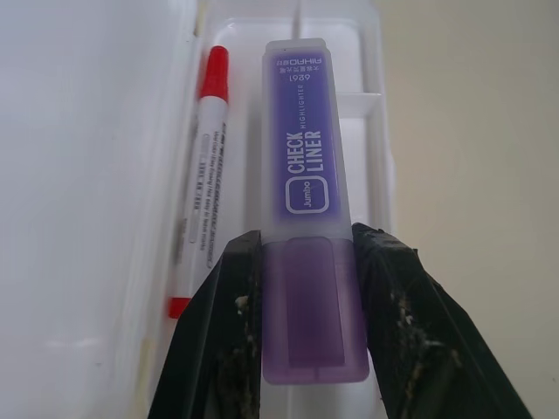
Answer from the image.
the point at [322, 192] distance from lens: 10.1 centimeters
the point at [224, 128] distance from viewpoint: 16.5 centimeters
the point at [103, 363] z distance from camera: 13.8 centimeters
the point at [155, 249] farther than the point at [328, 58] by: 2.3 centimeters
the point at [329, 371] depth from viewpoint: 8.2 centimeters
